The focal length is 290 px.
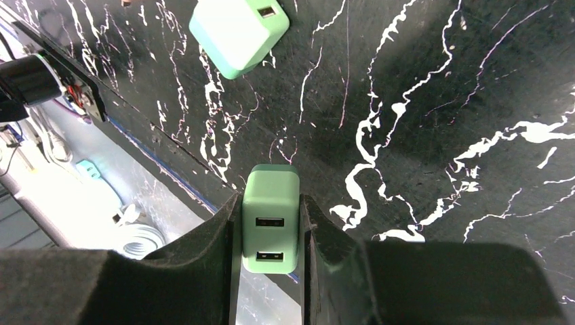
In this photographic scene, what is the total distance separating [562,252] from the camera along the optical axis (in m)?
0.138

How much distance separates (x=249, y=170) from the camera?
0.269 m

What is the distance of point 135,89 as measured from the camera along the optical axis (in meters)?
0.318

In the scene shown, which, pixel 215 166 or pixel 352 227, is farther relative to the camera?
pixel 215 166

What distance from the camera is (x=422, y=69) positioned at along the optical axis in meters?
0.131

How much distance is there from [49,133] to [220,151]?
2.088 ft

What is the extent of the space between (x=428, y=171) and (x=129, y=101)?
336 millimetres

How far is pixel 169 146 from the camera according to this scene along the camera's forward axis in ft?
1.149

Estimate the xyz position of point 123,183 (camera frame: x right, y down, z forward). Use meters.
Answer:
(-0.341, 0.036, 0.604)

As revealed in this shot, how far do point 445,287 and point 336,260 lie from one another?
0.036 meters

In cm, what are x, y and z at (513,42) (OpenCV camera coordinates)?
(8.3, -4.5, 10.7)

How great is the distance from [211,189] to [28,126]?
0.798 meters

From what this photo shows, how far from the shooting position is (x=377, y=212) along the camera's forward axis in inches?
7.81

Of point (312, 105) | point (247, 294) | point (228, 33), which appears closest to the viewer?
point (228, 33)

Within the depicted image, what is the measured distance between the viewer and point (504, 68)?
11.3 cm

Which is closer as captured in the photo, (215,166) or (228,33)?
(228,33)

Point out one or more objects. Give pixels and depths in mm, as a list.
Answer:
- mint-green plug (270,230): 130 mm

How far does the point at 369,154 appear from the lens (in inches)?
6.89
